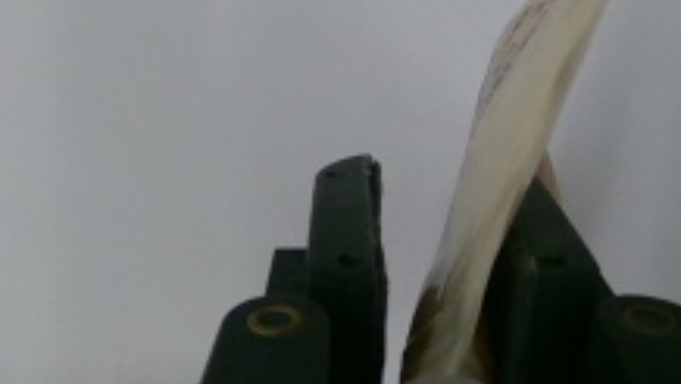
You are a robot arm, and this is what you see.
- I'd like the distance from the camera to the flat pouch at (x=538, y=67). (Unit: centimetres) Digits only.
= 9.2
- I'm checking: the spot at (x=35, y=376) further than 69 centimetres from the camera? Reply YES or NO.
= NO
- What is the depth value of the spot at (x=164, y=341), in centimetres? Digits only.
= 30.5
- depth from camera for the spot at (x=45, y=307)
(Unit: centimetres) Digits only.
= 32.4
